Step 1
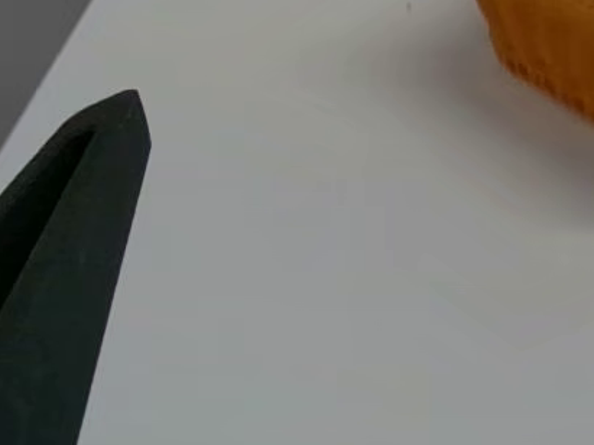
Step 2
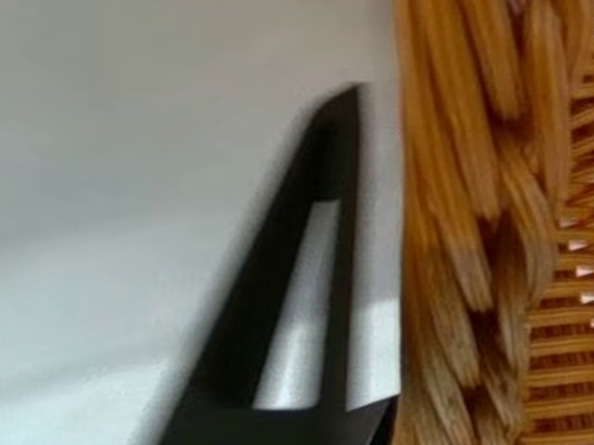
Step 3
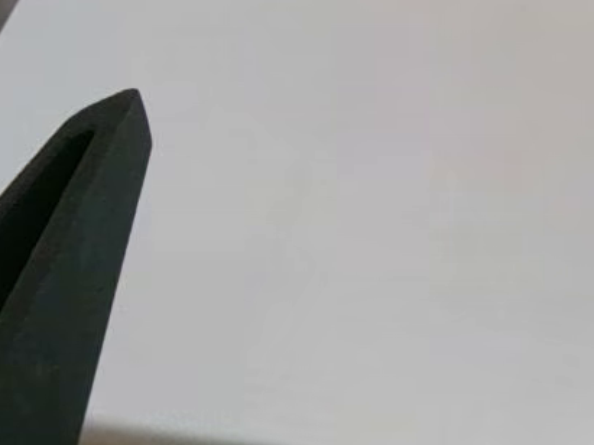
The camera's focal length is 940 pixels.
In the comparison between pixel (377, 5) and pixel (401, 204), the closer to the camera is pixel (401, 204).
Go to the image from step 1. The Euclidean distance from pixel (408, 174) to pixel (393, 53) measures one hundred millimetres.
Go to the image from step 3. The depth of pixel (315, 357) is three hundred thirteen millimetres.
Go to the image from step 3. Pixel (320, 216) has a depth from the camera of three hundred forty-one millimetres.
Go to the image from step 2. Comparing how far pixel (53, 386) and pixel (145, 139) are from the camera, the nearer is pixel (145, 139).
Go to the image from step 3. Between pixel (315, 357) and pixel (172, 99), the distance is one hundred twenty-eight millimetres.
